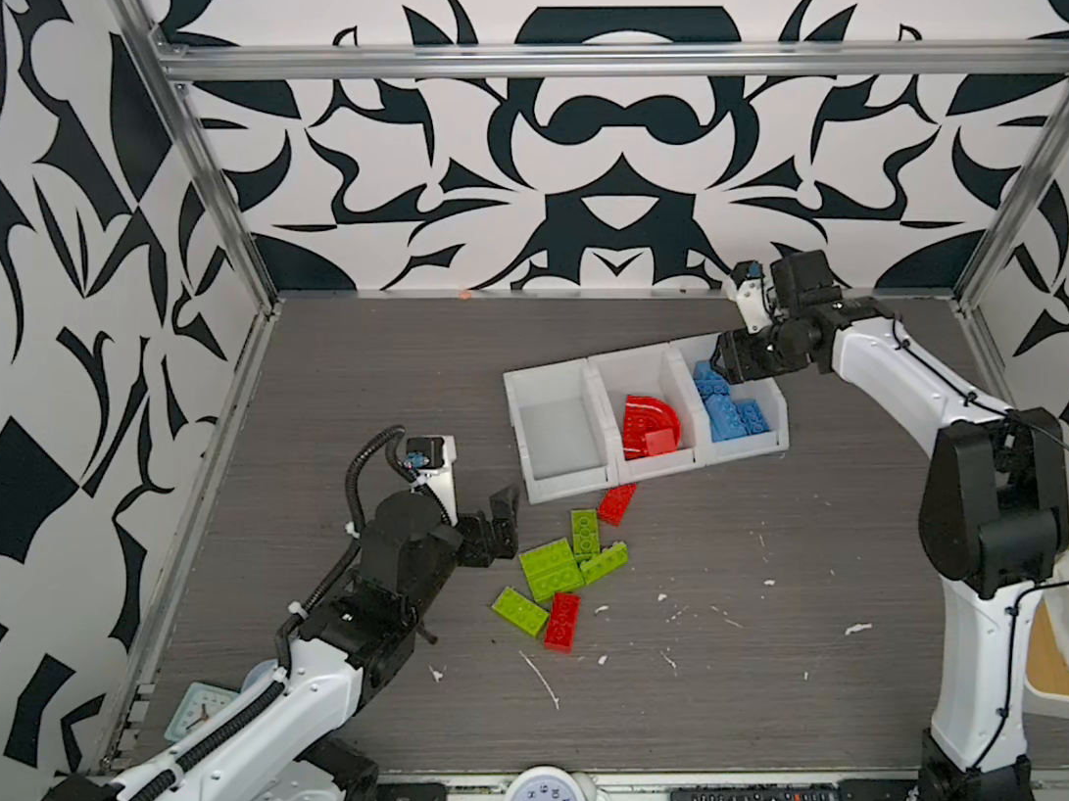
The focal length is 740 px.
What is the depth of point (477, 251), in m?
1.218
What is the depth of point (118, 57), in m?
0.904
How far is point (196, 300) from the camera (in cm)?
107.0
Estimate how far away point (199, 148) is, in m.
1.040
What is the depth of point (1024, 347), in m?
1.152
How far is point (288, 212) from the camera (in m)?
1.155
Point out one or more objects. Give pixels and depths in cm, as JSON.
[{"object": "green slanted lego brick", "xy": [612, 560], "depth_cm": 92.9}, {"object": "red D-shaped lego piece", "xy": [649, 426], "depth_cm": 103.8}, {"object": "long red lego brick", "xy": [613, 507], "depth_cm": 97.8}, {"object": "green long lego brick", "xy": [585, 522], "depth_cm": 94.8}, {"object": "red lego brick", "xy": [563, 612], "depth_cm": 88.2}, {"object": "green lego brick", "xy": [517, 608], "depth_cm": 88.3}]
